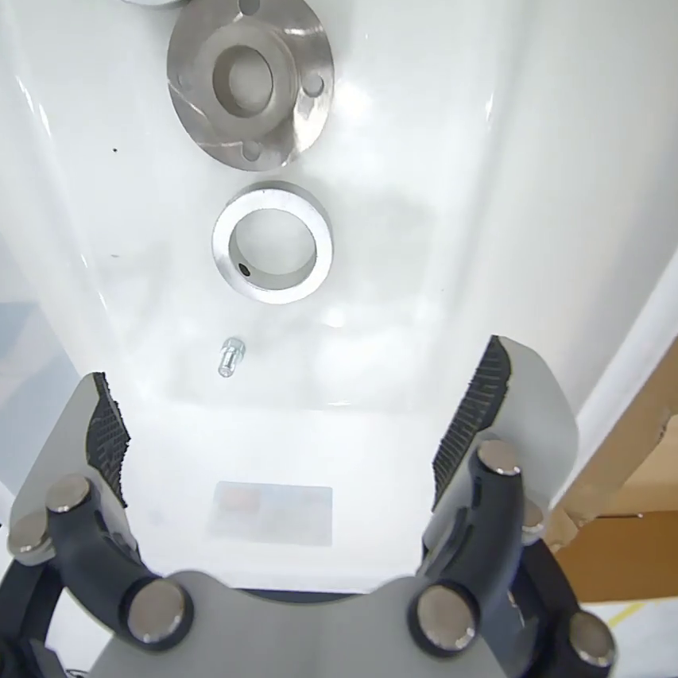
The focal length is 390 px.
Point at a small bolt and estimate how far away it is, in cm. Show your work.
Pixel: (229, 357)
Edge pixels: (224, 378), (237, 338)
Apparent size = √((237 - 224)² + (378 - 338)²) = 42 px
Real size ≈ 2.2 cm
Depth = focal length × real size / apparent size = 390 × 2.2 / 42 = 20.4 cm
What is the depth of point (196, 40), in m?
0.112
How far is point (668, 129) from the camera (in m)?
0.132
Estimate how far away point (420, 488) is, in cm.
28.6
